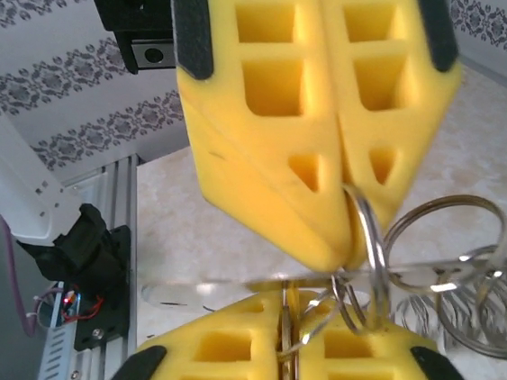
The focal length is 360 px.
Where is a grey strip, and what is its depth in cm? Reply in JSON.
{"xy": [75, 71], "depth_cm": 63.3}
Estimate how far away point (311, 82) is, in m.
0.06
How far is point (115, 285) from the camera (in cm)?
50.7
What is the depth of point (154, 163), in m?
0.73
